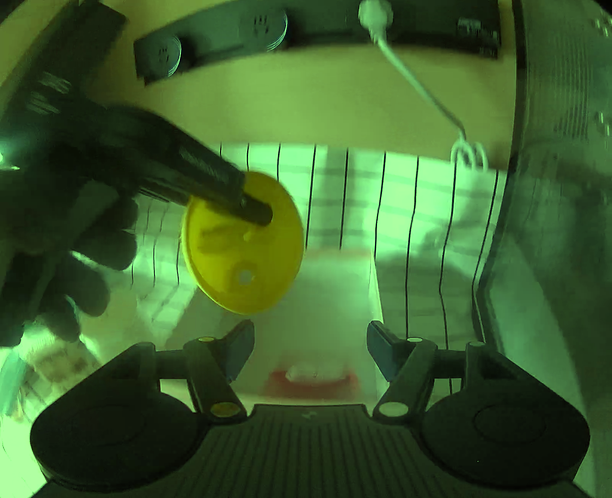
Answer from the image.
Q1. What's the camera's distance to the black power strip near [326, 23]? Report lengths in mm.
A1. Maybe 231 mm.

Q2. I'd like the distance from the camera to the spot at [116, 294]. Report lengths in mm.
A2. About 235 mm.

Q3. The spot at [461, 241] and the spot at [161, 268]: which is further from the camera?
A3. It would be the spot at [161, 268].

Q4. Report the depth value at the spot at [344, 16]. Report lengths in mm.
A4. Roughly 221 mm from the viewpoint.

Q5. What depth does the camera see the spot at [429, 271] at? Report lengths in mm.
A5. I'd say 339 mm.

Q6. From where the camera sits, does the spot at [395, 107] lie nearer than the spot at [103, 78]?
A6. yes

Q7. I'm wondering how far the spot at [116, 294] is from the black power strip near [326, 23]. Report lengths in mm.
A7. Looks like 351 mm.

